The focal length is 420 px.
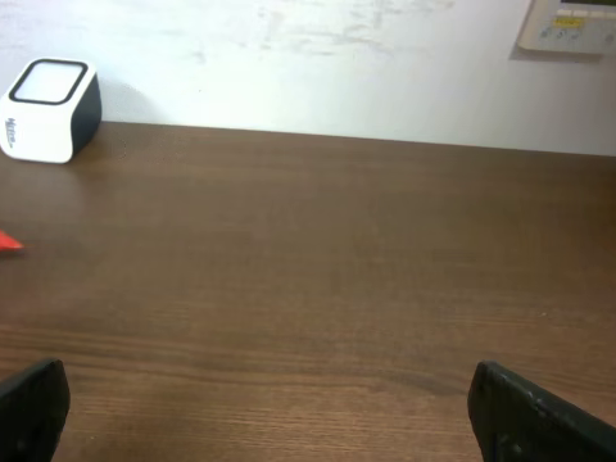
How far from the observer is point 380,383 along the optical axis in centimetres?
28.8

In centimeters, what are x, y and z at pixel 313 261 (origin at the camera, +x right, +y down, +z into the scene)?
(0.4, 2.7, 38.3)

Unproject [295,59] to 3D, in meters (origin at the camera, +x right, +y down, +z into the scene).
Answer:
(-0.017, -0.230, 0.558)

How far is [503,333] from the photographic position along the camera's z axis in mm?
345

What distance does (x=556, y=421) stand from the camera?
7.2 centimetres

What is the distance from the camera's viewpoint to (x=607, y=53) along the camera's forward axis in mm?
580

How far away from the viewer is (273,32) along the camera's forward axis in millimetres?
536

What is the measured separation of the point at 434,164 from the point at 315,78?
20.1cm

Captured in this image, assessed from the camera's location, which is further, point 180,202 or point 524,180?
point 524,180

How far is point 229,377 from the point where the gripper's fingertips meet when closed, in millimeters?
195

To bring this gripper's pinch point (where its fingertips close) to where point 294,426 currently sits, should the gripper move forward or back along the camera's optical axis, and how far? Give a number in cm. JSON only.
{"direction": "forward", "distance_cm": 15.9}

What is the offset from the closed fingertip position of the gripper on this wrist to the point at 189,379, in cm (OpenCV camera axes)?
(-6.9, 6.3, 17.4)

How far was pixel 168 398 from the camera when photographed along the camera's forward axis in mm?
255

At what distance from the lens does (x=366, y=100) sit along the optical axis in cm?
59.9

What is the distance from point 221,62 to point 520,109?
0.429 meters

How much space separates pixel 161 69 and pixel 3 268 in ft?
1.128

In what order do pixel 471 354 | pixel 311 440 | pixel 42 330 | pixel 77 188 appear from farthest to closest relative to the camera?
1. pixel 77 188
2. pixel 471 354
3. pixel 42 330
4. pixel 311 440

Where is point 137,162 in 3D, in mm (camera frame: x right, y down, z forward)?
(-209, -84, 493)

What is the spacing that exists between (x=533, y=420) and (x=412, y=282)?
306 millimetres

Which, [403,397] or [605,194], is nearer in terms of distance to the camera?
[403,397]

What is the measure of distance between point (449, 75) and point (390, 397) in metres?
0.465

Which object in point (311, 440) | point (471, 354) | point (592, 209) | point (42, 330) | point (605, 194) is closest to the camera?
point (311, 440)

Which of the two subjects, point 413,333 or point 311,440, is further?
point 413,333

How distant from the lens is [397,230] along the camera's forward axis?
443 mm

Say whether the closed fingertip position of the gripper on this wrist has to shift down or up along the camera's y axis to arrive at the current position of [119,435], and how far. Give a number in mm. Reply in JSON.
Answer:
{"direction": "down", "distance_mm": 85}

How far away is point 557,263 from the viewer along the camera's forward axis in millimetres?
432

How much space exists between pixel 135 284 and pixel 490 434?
0.299 metres
